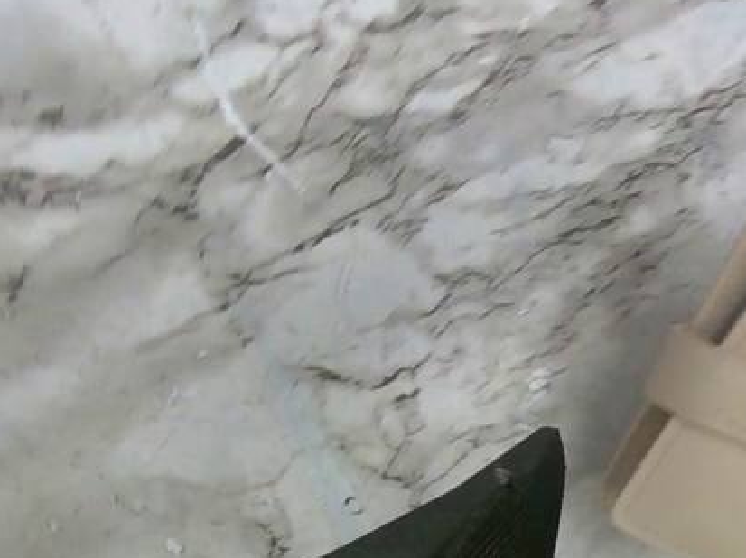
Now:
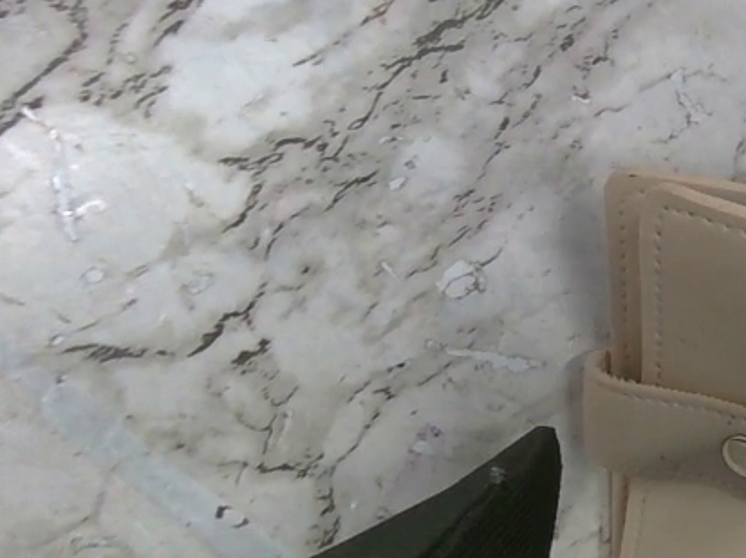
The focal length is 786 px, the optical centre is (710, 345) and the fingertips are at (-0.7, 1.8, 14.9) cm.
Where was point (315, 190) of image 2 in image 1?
[477, 305]
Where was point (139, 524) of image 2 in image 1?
[297, 496]
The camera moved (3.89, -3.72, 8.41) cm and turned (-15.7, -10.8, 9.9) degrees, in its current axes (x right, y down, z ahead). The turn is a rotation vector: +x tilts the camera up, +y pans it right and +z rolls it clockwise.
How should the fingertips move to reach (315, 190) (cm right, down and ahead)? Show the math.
Same point in image 1: (477, 305)
Lens distortion: small
Without the rotation = (477, 305) rotated by (15.7, 10.8, -9.9) degrees = (602, 116)
Disparity in x = 602 - 315 = 287 px
Pixels from centre = 602 - 710 = -108 px
Depth = (focal length * move right - pixels from centre * move ahead) / disparity = (786 * 3.89 - (-108) * 8.41) / 287 = (3057.54 - (-908.28)) / 287 = 3965.82 / 287 = 13.8 cm
Right of the camera = (x - centre x) * depth / focal length = (315 - 710) * 13.8 / 786 = -6.9 cm
Down from the camera = (y - centre y) * depth / focal length = (190 - 345) * 13.8 / 786 = -2.7 cm
From the fingertips = (right, down, depth) - fingertips = (-6.9, -2.7, 13.8) - (-0.7, 1.8, 14.9) = (-6.2, -4.5, -1.1) cm
Between the fingers? no
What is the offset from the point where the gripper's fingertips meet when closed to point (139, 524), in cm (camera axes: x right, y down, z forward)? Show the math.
Same point in image 1: (297, 496)
Lens distortion: small
Without the rotation = (297, 496) rotated by (15.7, 10.8, -9.9) degrees = (489, 326)
Disparity in x = 489 - 139 = 350 px
Pixels from centre = 489 - 710 = -221 px
Depth = (focal length * move right - pixels from centre * move ahead) / disparity = (786 * 3.89 - (-221) * 8.41) / 350 = (3057.54 - (-1858.61)) / 350 = 4916.15 / 350 = 14.0 cm
Right of the camera ≈ -10.3 cm
Down from the camera ≈ 3.3 cm
From the fingertips = (right, down, depth) - fingertips = (-10.3, 3.3, 14.0) - (-0.7, 1.8, 14.9) = (-9.6, 1.5, -0.9) cm
Between the fingers? no
